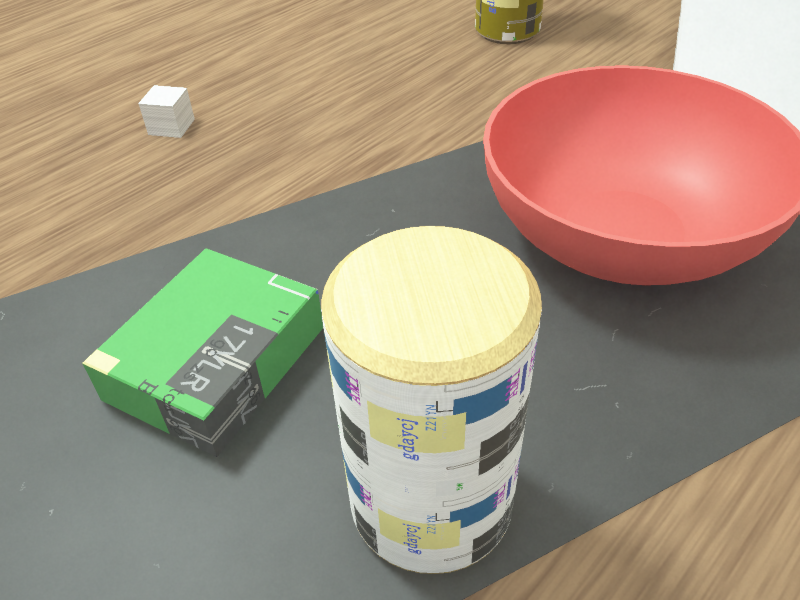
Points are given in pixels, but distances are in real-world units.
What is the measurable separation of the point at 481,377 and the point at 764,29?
0.503 metres

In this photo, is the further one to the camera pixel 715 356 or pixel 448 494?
pixel 715 356

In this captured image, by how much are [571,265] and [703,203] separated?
4.50 inches

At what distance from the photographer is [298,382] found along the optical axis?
35.5cm

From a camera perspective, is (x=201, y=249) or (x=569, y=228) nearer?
(x=569, y=228)

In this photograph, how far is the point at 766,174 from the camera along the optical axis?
1.328ft

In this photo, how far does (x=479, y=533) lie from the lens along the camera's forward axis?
0.269 m

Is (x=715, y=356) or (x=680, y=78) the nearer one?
(x=715, y=356)

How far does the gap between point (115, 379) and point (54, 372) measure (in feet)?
0.197

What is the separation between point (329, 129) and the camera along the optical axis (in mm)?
514

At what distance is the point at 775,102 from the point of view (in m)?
0.496

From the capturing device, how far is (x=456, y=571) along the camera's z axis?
286 mm

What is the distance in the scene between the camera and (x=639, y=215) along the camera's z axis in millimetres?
429

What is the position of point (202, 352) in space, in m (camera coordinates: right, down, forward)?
(-0.088, 0.023, 0.332)

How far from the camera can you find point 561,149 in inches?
17.80

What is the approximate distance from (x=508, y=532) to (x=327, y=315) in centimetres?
13.4

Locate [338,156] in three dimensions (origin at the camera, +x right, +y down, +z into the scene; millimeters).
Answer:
(-40, -94, 490)

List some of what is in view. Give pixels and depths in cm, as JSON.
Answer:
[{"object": "can", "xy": [431, 390], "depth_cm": 20.4}, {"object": "box", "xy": [207, 349], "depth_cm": 33.3}]
